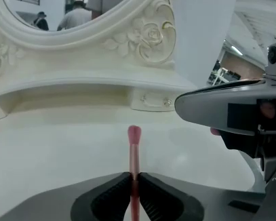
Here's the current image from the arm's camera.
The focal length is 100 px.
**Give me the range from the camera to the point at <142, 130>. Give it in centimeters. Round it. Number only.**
23

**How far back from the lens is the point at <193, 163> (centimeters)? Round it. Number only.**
18

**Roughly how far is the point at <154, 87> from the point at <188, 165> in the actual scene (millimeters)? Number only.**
183

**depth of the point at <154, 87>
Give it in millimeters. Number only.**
232

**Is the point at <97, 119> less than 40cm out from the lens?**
yes

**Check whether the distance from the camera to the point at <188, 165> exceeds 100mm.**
yes

